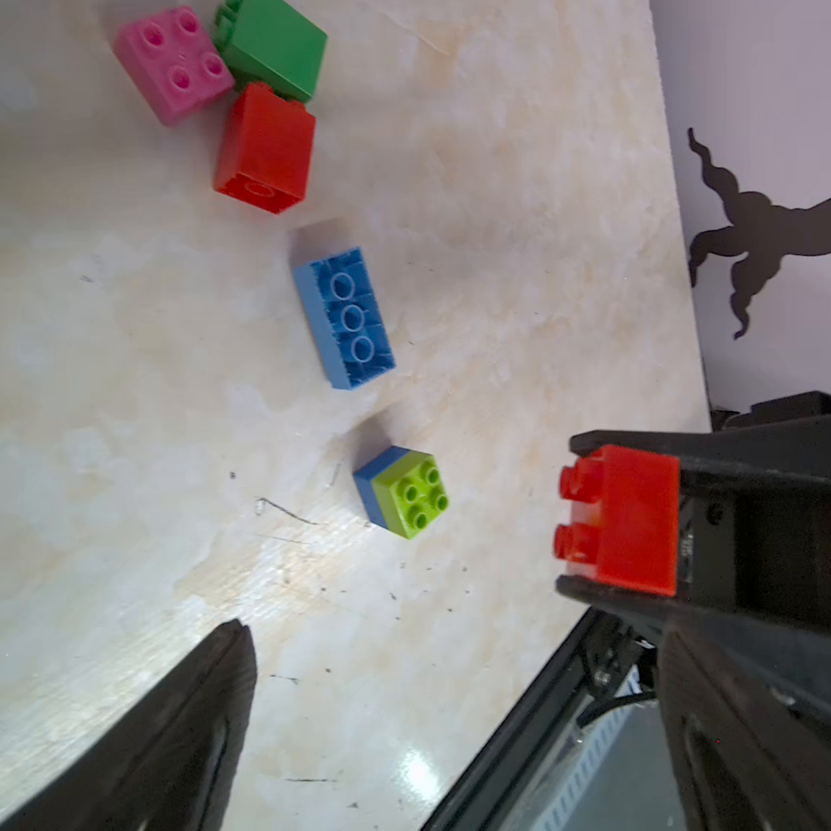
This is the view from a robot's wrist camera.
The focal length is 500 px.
the pink brick at (166, 52) L-R distance from jaws ... 11.6 cm to the left
fingers to the green brick at (270, 43) forward along the approach axis ... 19.5 cm
pre-approach fingertip alignment for the green brick at (270, 43) ... 8.0 cm to the left, then 11.0 cm up
fingertip-to-red studded plastic brick at (618, 544) lateral offset ... 4.2 cm to the right
the pink brick at (166, 52) vertical alignment error from the tool axis, hand camera ... 10.5 cm up
fingertip plane to the red studded plastic brick at (618, 544) ... 3.1 cm
